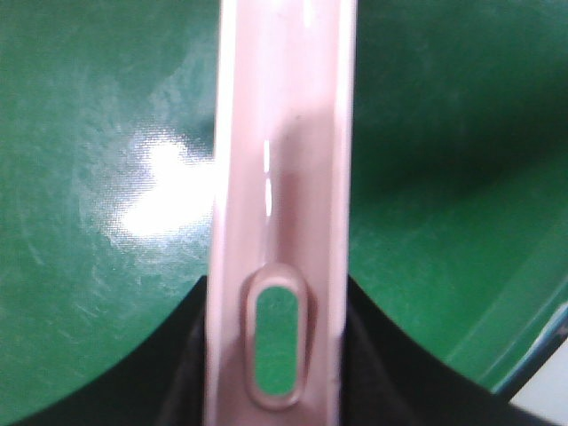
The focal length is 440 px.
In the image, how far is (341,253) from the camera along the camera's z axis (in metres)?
0.102

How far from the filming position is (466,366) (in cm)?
21.2

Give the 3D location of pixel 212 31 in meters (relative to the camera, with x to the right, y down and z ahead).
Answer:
(-0.024, -0.065, 0.178)

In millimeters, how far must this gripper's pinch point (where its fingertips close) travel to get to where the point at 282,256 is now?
13

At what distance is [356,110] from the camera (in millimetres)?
185

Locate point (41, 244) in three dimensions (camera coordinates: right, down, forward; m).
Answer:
(-0.109, 0.024, 0.208)

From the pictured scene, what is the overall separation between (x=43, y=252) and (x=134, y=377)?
16.2cm

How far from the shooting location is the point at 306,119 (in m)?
0.120

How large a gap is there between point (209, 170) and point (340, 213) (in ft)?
0.326

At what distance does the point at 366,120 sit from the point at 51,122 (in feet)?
0.444

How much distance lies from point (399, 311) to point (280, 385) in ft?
0.224

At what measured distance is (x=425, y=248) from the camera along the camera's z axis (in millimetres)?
198

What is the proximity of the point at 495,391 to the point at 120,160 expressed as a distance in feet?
0.693

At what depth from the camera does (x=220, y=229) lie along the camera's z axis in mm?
103

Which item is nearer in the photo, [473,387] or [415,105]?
[473,387]

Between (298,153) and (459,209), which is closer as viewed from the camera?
(298,153)

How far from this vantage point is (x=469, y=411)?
0.197 feet

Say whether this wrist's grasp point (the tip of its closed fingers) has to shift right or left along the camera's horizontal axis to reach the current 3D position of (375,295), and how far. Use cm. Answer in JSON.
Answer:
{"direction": "right", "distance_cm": 4.8}

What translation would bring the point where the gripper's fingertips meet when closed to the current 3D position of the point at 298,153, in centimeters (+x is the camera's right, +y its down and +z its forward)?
(0.7, -4.1, 0.1)

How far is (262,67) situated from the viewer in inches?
4.74

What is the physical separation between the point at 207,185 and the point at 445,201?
10.5 centimetres

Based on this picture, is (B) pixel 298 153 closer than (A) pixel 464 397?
No

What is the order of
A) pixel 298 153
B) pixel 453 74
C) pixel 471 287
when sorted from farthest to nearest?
pixel 471 287
pixel 453 74
pixel 298 153

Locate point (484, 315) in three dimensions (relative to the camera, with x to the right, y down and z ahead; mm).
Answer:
(98, 57, 205)

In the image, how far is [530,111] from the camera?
0.588 ft

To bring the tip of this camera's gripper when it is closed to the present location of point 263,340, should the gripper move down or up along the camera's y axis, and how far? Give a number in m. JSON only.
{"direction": "down", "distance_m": 0.042}

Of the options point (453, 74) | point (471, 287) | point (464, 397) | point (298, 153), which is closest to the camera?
point (464, 397)
